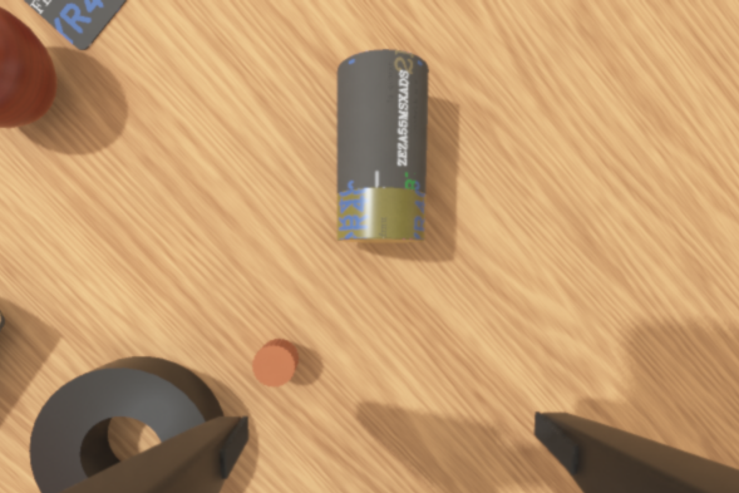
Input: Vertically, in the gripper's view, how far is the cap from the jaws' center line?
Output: 0.6 cm up
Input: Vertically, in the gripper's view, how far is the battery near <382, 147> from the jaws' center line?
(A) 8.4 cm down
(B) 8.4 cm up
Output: (B) 8.4 cm up
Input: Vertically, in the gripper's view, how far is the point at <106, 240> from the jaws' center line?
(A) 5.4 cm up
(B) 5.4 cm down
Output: (A) 5.4 cm up
